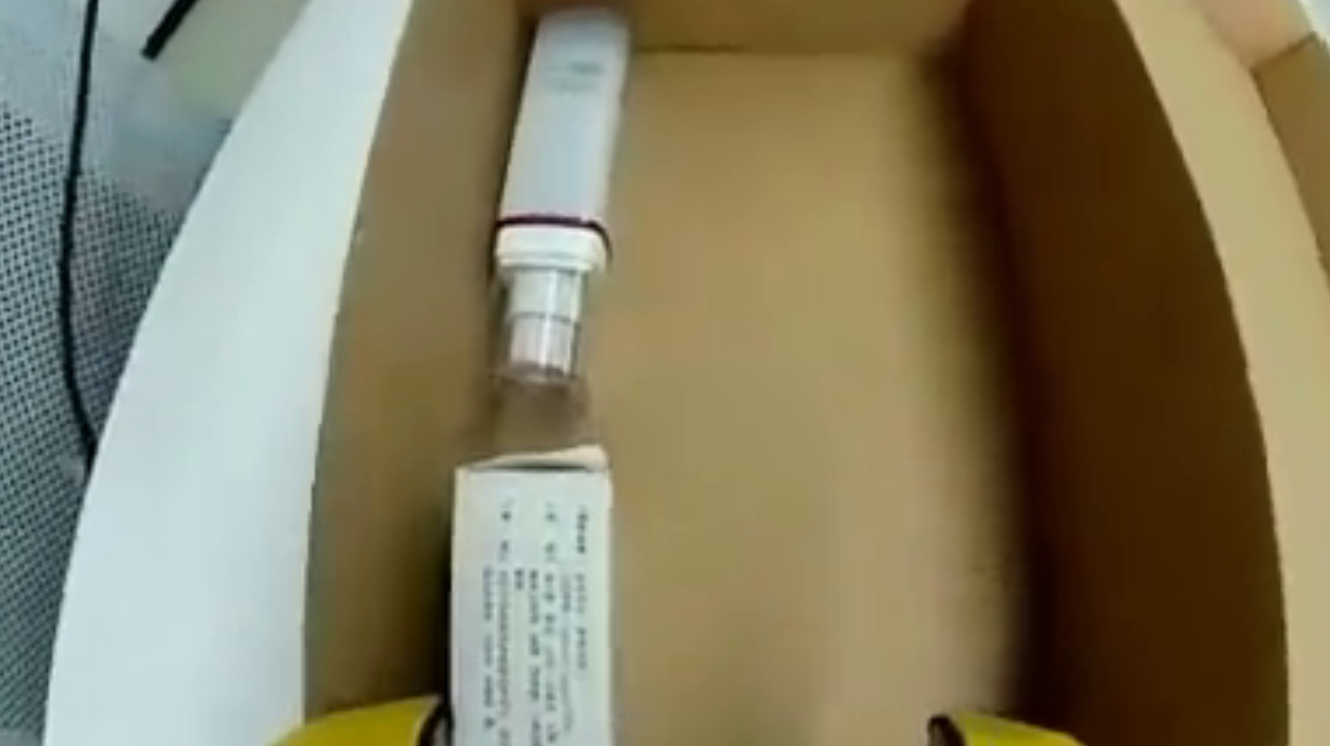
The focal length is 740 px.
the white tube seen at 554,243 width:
0.027 m.
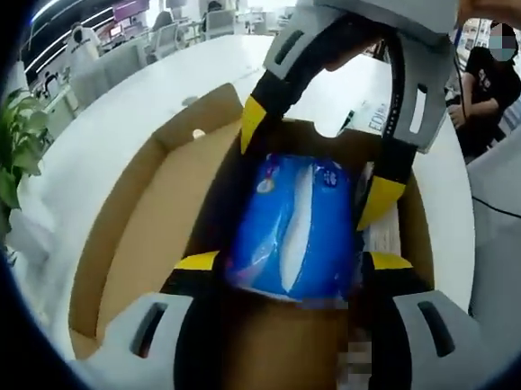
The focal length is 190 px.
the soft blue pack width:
0.087 m.
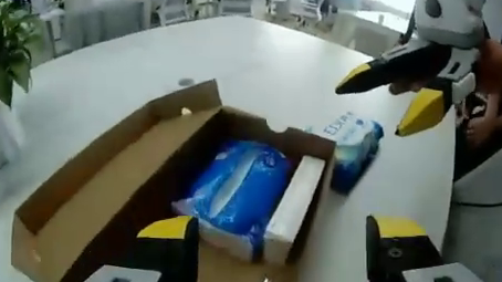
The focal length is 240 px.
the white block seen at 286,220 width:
0.028 m.
